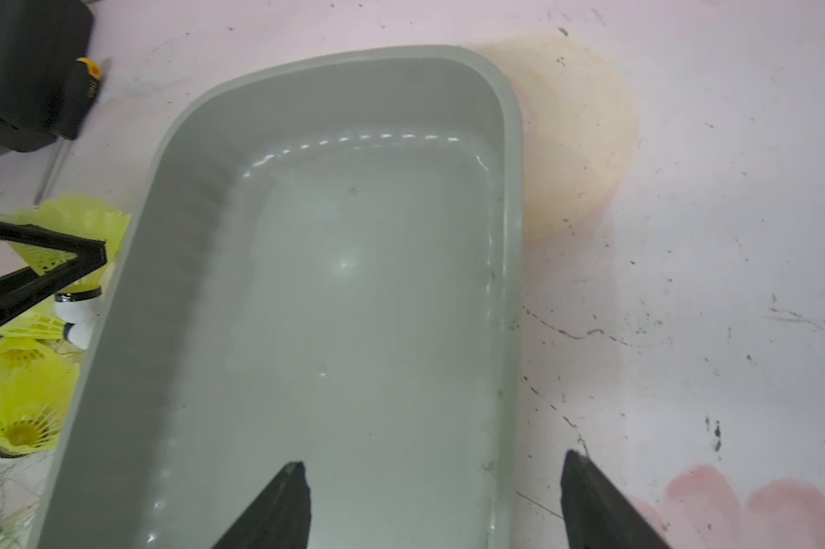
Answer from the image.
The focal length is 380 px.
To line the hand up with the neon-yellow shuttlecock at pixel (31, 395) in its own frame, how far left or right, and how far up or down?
left by 31.3 cm, down by 13.1 cm
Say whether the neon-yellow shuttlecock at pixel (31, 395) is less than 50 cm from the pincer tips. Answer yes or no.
yes
